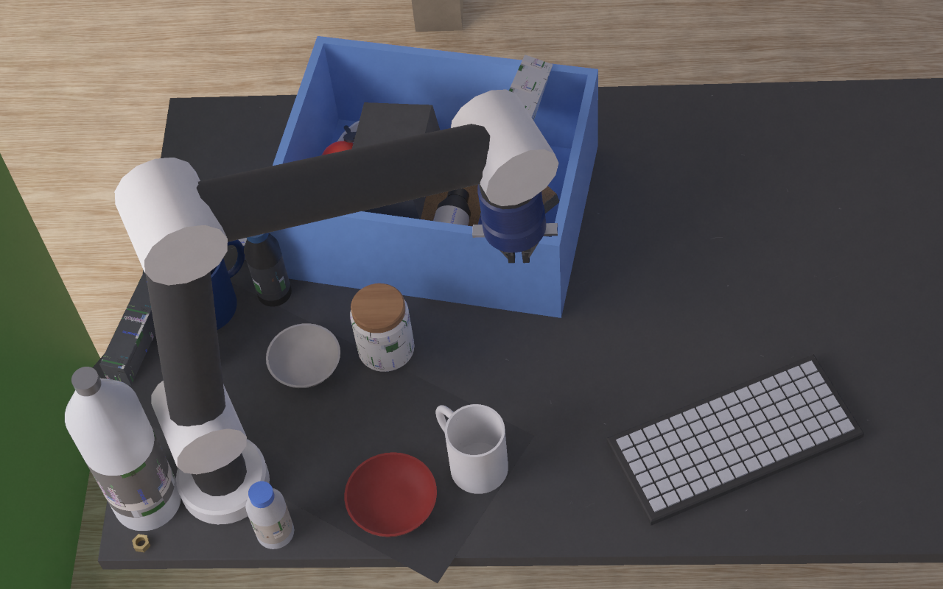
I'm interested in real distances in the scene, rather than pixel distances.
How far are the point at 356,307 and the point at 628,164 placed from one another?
19.31 inches

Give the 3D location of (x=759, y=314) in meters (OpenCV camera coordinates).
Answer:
(0.389, 0.027, 2.185)

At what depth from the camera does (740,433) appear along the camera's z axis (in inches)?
81.45

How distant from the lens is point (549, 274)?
2.119 metres

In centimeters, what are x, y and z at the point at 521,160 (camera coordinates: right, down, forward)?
(5.4, -14.4, 174.7)

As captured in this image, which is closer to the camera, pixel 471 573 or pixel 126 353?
pixel 126 353

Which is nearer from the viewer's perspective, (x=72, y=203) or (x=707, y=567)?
(x=707, y=567)

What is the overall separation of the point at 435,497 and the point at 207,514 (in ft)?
0.945

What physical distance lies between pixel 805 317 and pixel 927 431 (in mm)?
223

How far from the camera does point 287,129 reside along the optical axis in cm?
219.1

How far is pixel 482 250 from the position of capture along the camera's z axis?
2.104 metres

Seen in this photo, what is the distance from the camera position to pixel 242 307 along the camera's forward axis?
7.355 ft

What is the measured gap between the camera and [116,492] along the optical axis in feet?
6.475

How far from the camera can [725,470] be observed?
204.2 cm

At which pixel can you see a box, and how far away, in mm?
[130, 338], 2173 mm

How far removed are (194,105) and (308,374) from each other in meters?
0.521

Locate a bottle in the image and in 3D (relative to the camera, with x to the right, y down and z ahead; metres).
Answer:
(121, 450), at (-0.409, 0.183, 1.893)

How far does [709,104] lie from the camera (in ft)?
7.839

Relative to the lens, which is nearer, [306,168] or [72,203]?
[306,168]
